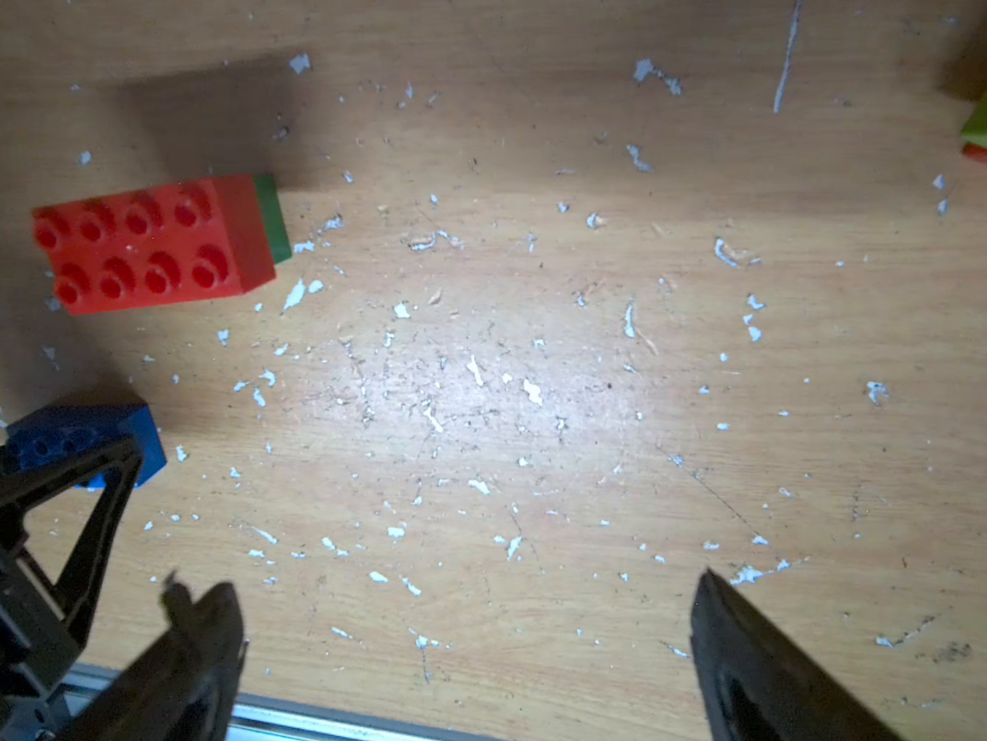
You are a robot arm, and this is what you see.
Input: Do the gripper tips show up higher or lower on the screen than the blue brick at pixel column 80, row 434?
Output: lower
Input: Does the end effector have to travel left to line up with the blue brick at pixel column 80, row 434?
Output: yes
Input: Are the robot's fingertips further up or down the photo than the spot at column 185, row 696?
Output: up
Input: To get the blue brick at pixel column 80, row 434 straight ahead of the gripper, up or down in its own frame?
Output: down
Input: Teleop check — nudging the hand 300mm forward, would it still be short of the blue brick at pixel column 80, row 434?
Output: no
